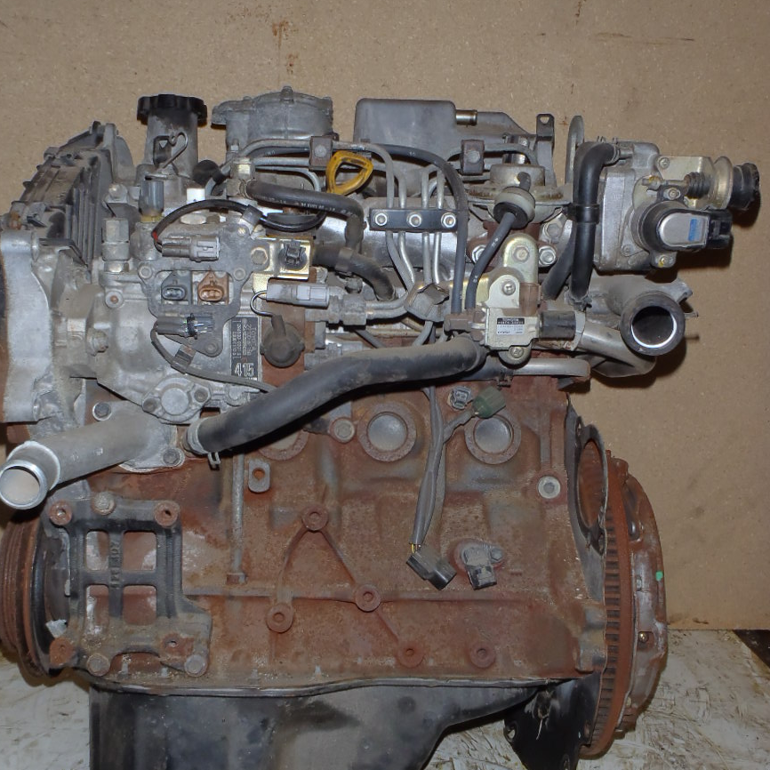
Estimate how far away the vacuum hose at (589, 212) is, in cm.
82.0
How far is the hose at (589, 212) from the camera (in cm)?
82.0
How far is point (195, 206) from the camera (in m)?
0.740
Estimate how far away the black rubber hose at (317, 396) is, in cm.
75.5
